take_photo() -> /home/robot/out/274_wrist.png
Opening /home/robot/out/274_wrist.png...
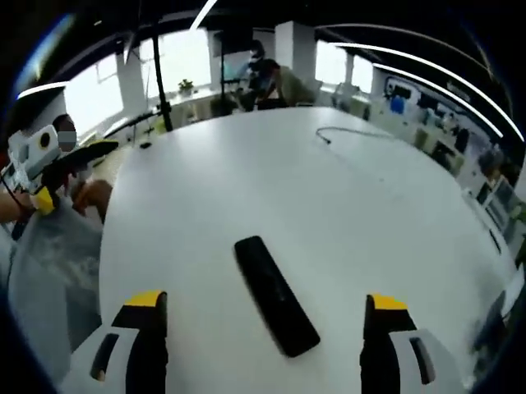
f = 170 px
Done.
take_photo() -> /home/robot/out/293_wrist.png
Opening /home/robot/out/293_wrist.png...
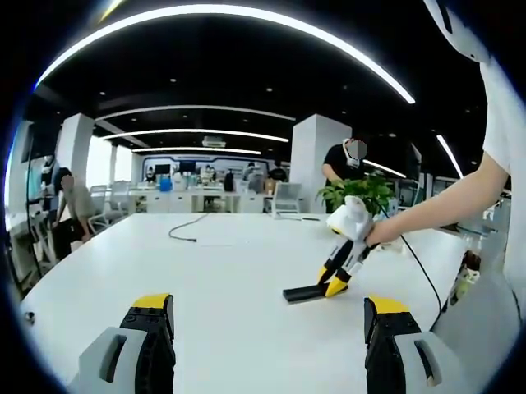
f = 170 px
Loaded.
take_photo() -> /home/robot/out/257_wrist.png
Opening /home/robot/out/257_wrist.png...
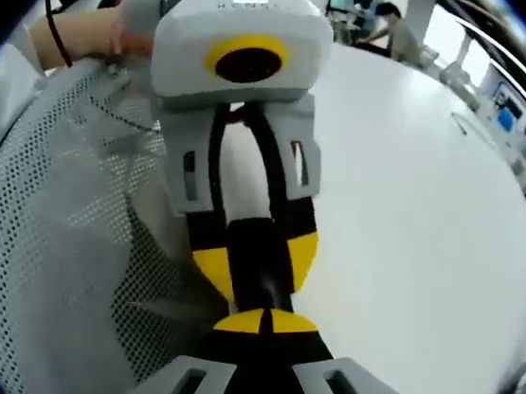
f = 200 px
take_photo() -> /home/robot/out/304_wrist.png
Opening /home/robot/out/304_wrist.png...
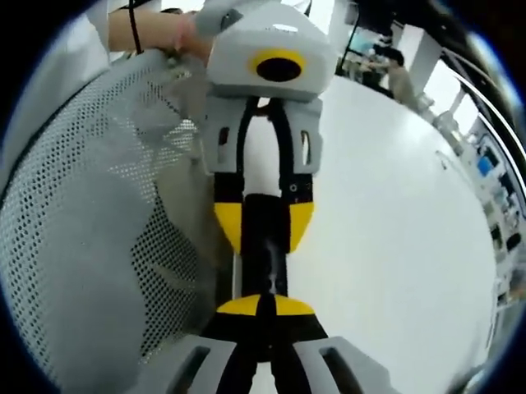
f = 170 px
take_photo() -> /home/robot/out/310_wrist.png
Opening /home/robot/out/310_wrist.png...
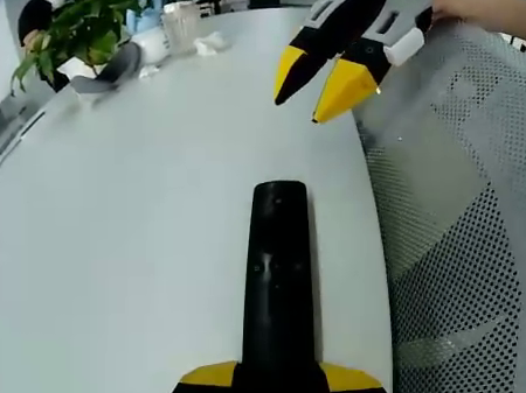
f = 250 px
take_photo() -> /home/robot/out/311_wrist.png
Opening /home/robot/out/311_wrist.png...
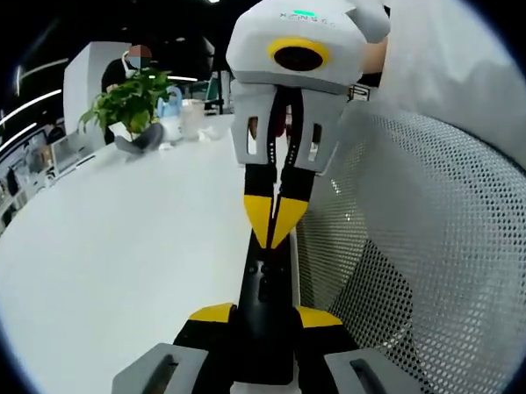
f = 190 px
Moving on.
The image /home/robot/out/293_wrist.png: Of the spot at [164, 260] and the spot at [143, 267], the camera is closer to the spot at [143, 267].
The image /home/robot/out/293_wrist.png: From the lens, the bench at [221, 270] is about 41.1 centimetres away.
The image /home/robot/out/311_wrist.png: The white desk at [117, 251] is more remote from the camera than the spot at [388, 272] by 3.9 centimetres.
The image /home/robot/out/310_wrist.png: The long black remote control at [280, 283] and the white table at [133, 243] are 12.7 centimetres apart.
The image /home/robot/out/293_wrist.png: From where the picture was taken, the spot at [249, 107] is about 308.7 centimetres away.
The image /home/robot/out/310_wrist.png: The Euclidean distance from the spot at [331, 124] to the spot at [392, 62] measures 12.5 centimetres.
